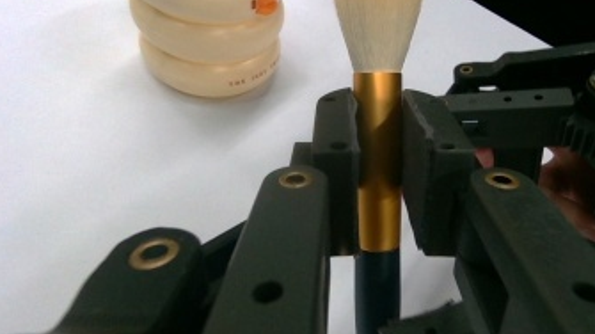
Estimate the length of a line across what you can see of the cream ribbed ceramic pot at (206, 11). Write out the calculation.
Actual span ≈ 9.2 cm
Opposite edges: (135, 22), (281, 22)
Apparent span = 281 - 135 = 146 px
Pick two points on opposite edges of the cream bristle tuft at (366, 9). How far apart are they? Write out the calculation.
Actual span ≈ 2.0 cm
Opposite edges: (338, 9), (418, 9)
Apparent span = 418 - 338 = 80 px
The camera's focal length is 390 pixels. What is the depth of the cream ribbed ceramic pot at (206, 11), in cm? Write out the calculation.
Distance = focal length · actual span / apparent span = 390 · 9.2 / 146 = 24.6 cm
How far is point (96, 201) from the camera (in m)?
0.225
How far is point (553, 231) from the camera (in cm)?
6.2
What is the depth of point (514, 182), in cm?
7.6
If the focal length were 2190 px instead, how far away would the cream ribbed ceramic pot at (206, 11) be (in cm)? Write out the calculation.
Distance = focal length · actual span / apparent span = 2190 · 9.2 / 146 = 138.0 cm
